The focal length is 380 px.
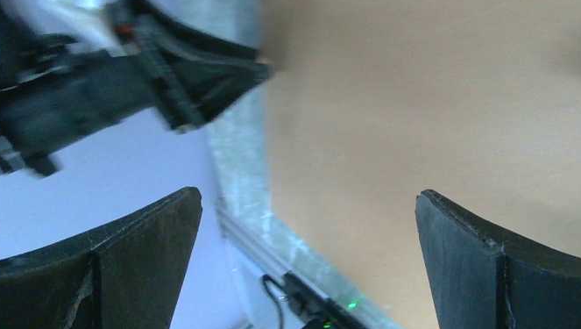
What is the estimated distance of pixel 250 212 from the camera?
1.825 feet

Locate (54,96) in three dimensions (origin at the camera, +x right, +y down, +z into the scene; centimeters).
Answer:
(-17.0, -5.0, 28.6)

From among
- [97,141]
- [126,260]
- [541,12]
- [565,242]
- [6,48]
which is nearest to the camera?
[126,260]

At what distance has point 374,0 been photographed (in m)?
0.233

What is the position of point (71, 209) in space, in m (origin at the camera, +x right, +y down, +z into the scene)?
(-0.279, 0.056, 0.512)

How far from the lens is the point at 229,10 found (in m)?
0.387

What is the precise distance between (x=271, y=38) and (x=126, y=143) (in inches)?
11.13

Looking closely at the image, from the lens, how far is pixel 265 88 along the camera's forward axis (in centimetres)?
38.6

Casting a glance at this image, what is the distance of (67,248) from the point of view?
9.1 cm

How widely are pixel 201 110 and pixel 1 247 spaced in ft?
1.117

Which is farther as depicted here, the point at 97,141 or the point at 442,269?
the point at 97,141

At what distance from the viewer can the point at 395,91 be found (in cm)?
24.7

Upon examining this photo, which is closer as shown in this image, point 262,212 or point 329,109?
point 329,109

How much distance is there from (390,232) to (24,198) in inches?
16.87

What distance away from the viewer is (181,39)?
31.4cm

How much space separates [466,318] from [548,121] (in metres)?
0.130

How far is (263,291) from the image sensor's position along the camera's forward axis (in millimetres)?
628
